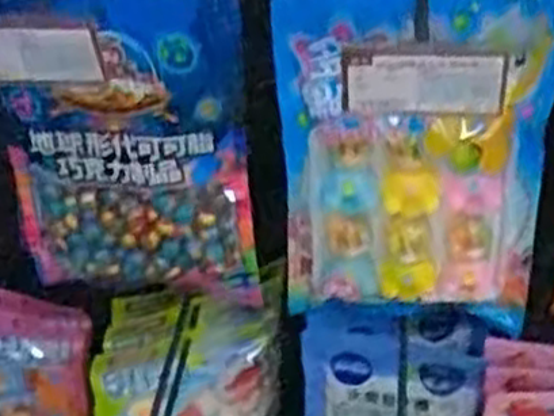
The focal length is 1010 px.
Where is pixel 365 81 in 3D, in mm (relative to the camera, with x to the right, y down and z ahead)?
(43, -61, 487)

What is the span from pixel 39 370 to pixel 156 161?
27.3cm

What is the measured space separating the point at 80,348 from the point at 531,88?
415 millimetres

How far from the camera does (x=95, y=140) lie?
2.087ft

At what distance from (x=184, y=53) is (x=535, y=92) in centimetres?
22.0

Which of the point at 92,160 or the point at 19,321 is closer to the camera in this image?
the point at 92,160

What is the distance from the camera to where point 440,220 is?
26.77 inches

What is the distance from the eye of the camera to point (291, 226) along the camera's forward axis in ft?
2.273

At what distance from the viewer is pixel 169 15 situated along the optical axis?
598mm

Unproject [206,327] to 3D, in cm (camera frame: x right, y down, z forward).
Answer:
(-5.5, 9.2, 79.4)

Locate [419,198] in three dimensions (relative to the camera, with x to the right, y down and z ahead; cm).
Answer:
(9.4, -0.6, 66.6)

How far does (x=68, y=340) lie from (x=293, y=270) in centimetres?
21.4

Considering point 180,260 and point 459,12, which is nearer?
point 459,12

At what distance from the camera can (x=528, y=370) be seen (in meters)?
0.774

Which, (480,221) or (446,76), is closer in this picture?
(446,76)

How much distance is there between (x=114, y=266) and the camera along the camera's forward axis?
2.300ft

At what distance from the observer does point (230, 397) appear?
837mm

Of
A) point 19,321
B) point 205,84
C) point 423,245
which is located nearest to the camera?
point 205,84

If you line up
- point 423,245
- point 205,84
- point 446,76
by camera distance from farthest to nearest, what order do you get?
point 423,245
point 205,84
point 446,76

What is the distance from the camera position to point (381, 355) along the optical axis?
2.646ft

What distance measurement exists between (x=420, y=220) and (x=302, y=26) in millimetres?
156

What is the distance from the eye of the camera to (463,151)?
2.091 ft

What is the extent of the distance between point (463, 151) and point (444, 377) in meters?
0.238
